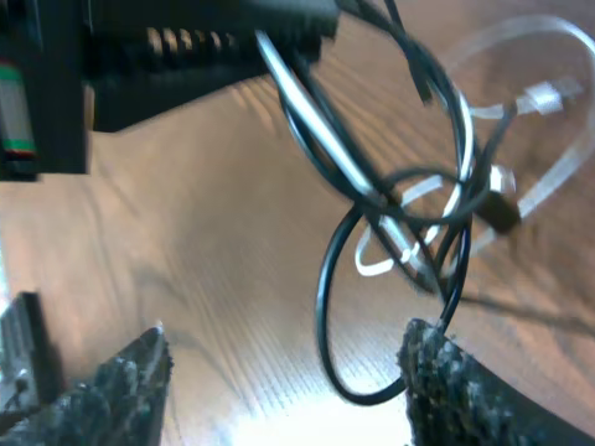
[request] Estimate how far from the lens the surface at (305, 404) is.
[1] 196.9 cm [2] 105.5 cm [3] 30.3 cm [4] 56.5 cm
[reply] [3]
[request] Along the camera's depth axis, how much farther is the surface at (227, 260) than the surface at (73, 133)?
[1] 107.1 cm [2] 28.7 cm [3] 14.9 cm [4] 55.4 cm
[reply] [2]
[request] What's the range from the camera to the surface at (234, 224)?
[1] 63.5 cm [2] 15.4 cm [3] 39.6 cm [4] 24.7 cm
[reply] [3]
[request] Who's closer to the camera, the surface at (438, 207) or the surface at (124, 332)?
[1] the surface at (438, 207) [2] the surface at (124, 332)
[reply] [1]
